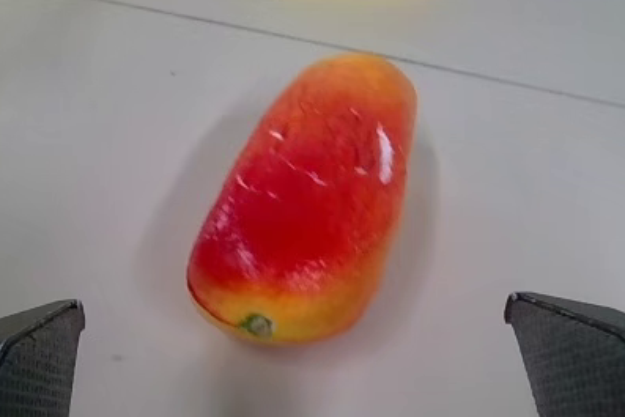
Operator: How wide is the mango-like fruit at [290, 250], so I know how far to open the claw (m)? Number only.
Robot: 0.047
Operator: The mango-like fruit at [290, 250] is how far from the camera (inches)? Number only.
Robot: 5.8
